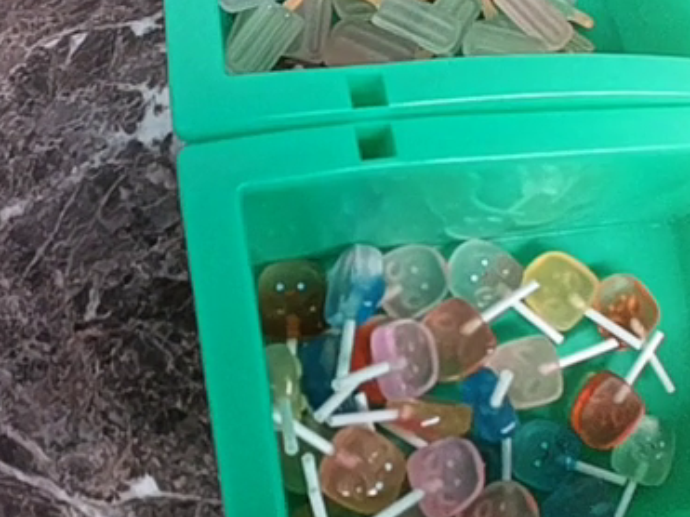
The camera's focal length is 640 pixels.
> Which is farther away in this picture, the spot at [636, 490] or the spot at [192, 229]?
spot at [636, 490]
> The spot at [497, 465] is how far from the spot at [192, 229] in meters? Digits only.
0.117
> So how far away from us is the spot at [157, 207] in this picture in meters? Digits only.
0.185
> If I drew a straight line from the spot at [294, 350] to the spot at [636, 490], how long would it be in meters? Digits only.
0.120
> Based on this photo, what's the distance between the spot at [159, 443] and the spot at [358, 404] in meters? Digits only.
0.060
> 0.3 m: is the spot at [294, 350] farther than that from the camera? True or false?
False
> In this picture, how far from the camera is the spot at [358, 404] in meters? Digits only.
0.162
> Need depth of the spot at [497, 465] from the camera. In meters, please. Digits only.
0.174
